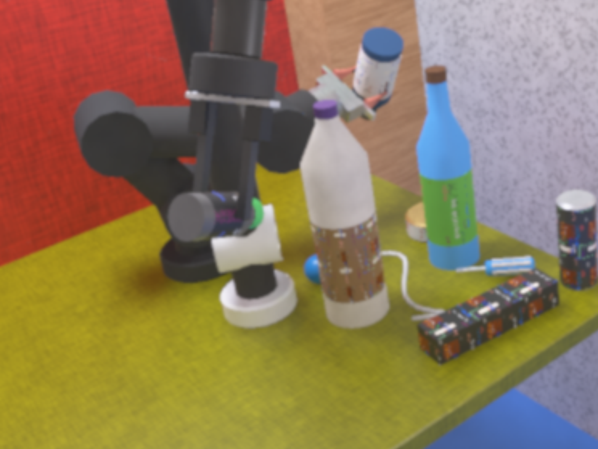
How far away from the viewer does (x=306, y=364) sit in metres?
1.188

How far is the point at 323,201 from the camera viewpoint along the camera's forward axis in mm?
1155

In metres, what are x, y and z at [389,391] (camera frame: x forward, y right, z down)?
(1.109, 0.112, 0.204)

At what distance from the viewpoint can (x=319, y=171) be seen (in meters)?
1.138

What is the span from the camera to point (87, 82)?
1553 mm

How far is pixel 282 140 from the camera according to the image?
1.301 meters

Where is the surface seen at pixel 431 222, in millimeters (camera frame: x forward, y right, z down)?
(1304, 193, -2)

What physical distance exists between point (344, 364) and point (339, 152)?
274mm

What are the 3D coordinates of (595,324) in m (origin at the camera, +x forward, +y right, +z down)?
(1.175, 0.393, 0.133)

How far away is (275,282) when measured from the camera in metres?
1.296

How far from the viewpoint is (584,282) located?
1208mm

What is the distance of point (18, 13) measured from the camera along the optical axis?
1.456 meters

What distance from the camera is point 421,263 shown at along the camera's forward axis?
135.7cm
